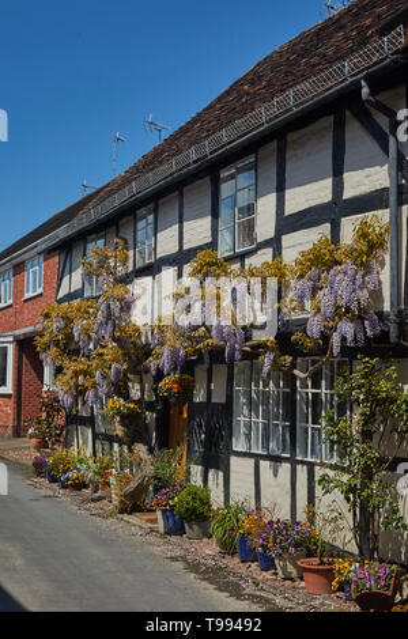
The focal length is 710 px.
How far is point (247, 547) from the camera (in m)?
8.531
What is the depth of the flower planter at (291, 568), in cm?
785.2
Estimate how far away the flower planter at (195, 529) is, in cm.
983.6
